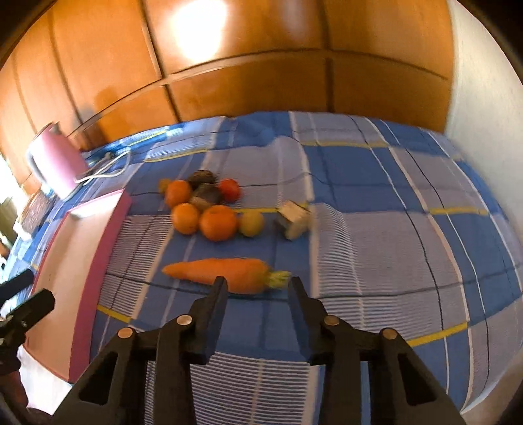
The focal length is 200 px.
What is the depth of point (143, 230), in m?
0.242
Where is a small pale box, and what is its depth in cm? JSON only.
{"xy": [294, 222], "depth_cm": 17.9}
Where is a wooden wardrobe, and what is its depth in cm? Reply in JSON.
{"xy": [261, 65], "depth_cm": 33.4}
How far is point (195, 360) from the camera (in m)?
0.062
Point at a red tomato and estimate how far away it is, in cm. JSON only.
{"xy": [230, 190], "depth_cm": 23.7}
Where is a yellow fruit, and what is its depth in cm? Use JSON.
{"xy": [251, 223], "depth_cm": 19.9}
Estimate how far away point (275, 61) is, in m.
0.323
